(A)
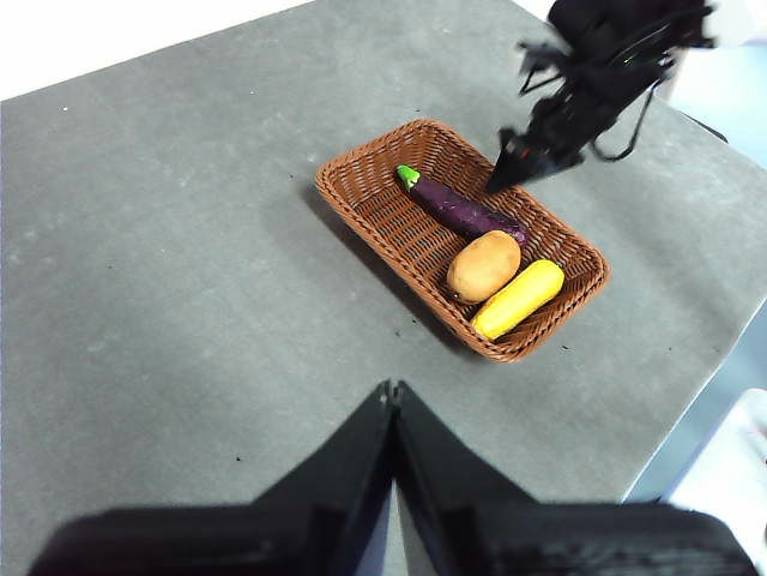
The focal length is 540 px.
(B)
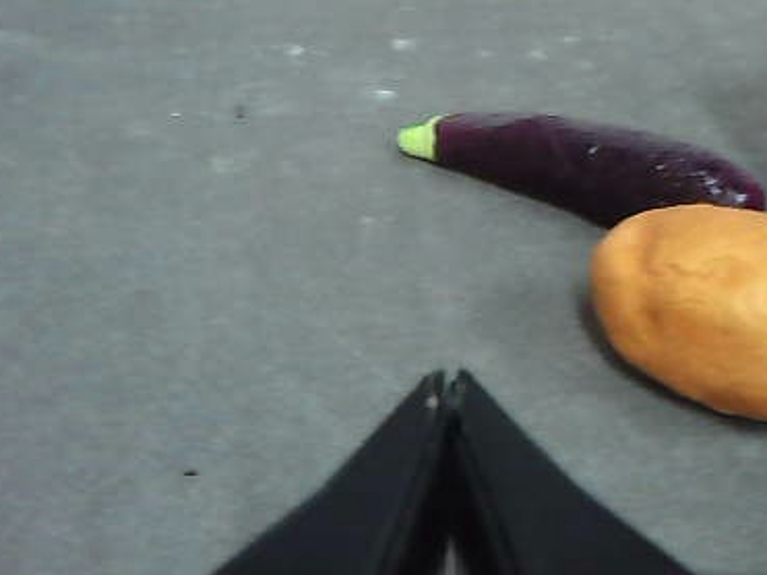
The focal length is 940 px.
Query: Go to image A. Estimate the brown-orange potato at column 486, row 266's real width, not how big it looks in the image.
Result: 5.7 cm
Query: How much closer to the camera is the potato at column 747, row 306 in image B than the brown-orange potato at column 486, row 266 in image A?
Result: 28.1 cm
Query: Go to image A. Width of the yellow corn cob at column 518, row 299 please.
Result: 3.8 cm
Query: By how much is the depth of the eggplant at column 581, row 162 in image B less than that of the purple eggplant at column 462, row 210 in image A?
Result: 22.9 cm
